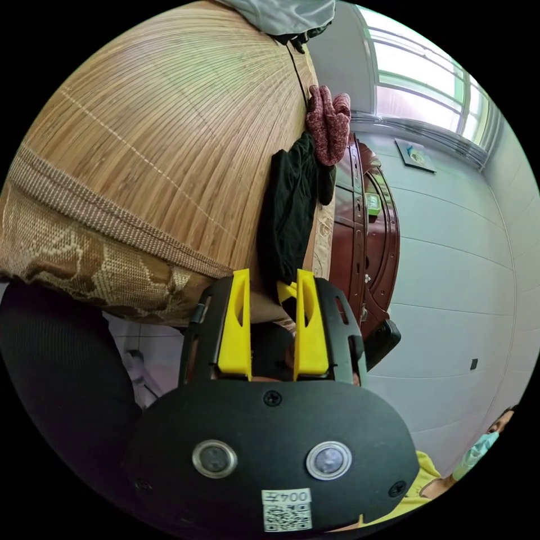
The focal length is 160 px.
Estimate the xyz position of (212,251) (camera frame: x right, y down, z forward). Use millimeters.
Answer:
(-60, -24, 155)

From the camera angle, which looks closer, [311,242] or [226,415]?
[226,415]

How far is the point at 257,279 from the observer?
26.1cm

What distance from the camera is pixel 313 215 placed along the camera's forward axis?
0.579 m

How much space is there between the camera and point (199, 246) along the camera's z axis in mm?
137

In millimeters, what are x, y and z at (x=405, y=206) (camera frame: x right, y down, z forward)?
(1424, -723, 1229)

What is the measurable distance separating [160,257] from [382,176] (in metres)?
2.122

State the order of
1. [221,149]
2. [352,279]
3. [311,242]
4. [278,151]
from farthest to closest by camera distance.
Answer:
[352,279] > [311,242] > [278,151] > [221,149]

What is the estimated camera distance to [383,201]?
1.251 metres

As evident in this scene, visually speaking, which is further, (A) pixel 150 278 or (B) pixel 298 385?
(A) pixel 150 278

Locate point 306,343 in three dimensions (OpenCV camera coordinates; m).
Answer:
(0.017, 0.033, 0.072)

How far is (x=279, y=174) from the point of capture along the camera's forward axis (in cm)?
24.7

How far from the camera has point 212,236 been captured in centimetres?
15.2

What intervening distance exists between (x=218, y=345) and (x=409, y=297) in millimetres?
1592

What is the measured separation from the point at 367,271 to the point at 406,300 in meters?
0.466

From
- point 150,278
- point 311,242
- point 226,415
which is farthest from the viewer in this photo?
point 311,242

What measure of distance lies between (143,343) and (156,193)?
0.859 m

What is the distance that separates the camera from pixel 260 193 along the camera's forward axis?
0.786ft

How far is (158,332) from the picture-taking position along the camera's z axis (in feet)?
2.254

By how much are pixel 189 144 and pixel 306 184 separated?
0.470 m

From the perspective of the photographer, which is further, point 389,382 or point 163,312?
point 389,382

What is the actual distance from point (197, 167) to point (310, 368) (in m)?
0.169

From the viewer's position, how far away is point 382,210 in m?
1.243
